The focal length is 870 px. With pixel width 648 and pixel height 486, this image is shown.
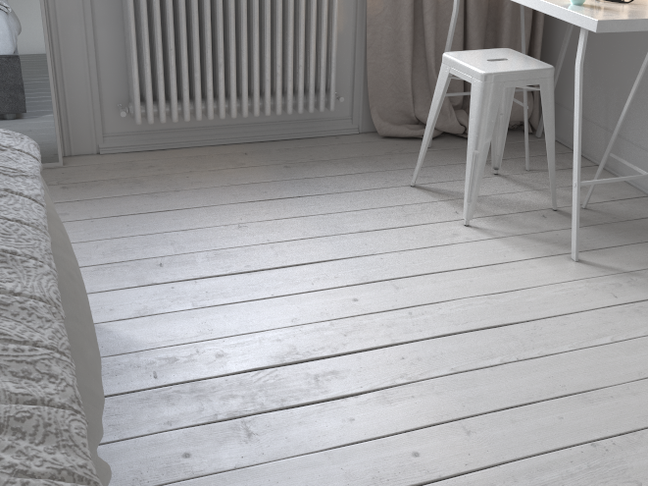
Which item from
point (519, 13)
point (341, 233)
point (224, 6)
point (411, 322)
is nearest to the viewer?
point (411, 322)

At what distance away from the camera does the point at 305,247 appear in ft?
9.35

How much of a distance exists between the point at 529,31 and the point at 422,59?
499mm

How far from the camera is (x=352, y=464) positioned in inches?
74.6

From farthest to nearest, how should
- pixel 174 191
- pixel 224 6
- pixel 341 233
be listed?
pixel 224 6
pixel 174 191
pixel 341 233

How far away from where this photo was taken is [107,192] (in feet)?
10.5

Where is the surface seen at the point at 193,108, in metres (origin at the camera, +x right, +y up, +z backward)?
(-0.52, 0.54, -3.56)

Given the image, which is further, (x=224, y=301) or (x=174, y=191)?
(x=174, y=191)

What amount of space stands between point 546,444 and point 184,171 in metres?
1.95

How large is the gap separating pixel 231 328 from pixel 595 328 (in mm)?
1026

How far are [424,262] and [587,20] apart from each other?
0.89 meters

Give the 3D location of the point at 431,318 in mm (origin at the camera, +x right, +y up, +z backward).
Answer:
(308, -215, -2462)

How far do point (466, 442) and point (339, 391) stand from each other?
35cm

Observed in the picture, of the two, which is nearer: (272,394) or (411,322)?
(272,394)

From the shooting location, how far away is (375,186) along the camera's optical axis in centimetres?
336

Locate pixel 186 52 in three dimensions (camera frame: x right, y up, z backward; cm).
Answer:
(-53, 73, -341)

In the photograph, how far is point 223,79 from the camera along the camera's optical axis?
3504 millimetres

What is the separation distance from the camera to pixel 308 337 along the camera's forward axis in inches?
92.8

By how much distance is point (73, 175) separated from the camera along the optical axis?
3.36 meters

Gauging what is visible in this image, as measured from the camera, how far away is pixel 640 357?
2303 mm

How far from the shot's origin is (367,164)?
3565 mm

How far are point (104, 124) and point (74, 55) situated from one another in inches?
11.8
